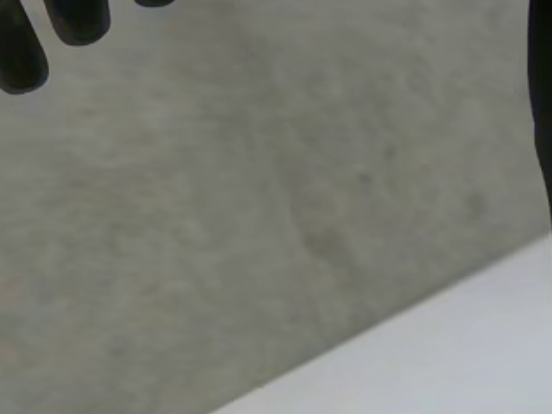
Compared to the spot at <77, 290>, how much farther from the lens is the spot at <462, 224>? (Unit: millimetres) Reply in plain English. The spot at <462, 224> sits 116 millimeters further back.
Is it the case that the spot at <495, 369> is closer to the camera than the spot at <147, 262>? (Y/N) Y
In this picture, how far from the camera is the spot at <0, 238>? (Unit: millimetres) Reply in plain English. It's roughly 633 millimeters from the lens.
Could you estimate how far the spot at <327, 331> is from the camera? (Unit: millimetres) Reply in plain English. Approximately 726 millimeters.
